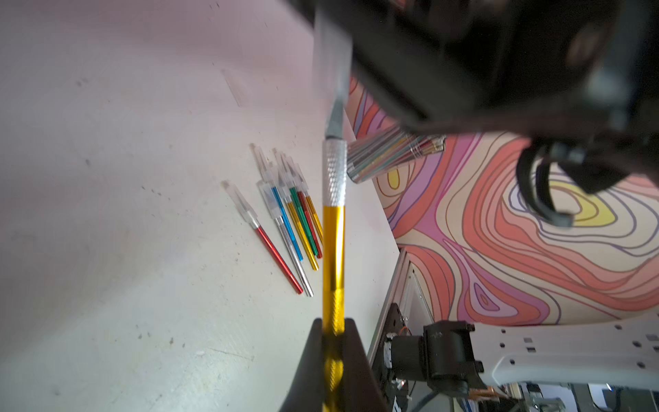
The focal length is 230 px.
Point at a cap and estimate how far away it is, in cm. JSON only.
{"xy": [248, 213], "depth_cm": 24.1}
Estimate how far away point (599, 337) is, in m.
0.27
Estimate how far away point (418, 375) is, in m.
0.36
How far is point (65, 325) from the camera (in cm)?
12.7
